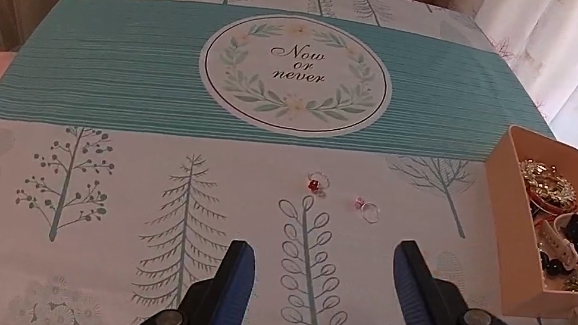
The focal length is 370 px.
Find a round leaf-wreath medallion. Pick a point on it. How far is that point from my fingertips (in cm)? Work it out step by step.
Where the fingertips would meet: pixel (323, 243), depth ≈ 13.1 cm
Round leaf-wreath medallion: pixel (283, 74), depth ≈ 36.5 cm
Forward = object depth - fingertip depth = 36.5 - 13.1 = 23.4 cm
Right of the fingertips ≈ -4.2 cm
Down from the fingertips ≈ -11.0 cm
Distance = √(forward² + right² + down²) = √(23.4² + (-4.2)² + (-11.0)²) = 26.2 cm
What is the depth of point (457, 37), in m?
0.527
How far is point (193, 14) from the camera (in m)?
0.406
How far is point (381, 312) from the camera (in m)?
0.226
